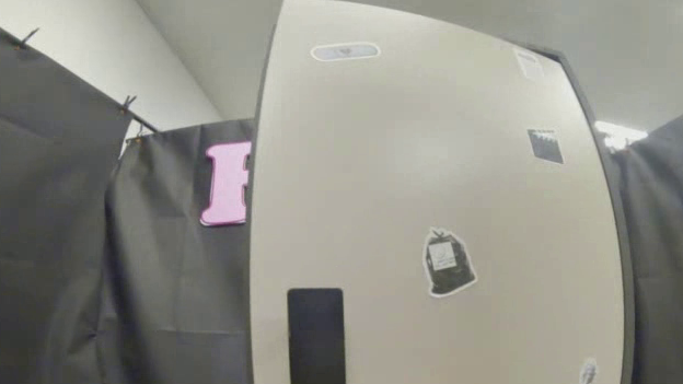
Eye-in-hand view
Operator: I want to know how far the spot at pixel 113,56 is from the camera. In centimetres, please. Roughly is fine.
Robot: About 161 centimetres from the camera.
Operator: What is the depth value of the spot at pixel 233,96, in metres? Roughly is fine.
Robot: Estimated at 2.59 metres.
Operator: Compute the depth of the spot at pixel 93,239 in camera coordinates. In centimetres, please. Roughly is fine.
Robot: Close to 94 centimetres.
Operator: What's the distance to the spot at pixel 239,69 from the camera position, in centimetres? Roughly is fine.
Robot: 226 centimetres from the camera.
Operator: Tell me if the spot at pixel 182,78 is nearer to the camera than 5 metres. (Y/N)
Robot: Y
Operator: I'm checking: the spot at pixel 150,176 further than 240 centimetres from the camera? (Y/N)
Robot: N
